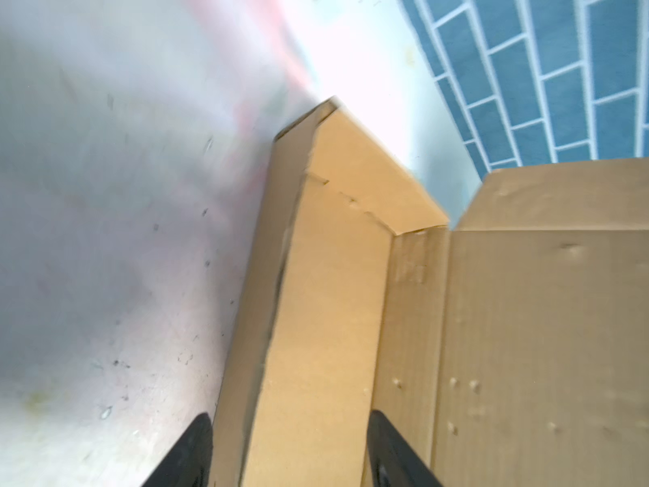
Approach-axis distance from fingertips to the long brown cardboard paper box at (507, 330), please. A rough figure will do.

about 10 centimetres

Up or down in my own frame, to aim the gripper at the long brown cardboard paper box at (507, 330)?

down

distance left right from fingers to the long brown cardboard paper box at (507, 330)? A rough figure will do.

right: 17 centimetres

